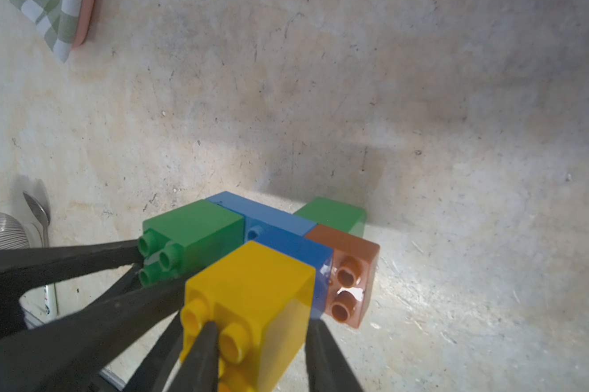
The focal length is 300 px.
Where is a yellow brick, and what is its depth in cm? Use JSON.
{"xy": [253, 292], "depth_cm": 9.1}
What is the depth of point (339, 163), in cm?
18.5
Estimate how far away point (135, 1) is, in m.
0.261
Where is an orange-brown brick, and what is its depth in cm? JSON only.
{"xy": [354, 251], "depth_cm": 12.1}
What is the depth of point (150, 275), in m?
0.121
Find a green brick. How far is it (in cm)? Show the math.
Position in the image: (188, 236)
Opposite edges: (143, 255), (244, 218)
Apparent size = √((244 - 143)² + (255 - 218)²) = 108 px
True size ≈ 4.5 cm
Depth = focal length × true size / apparent size = 300 × 4.5 / 108 = 12.5 cm
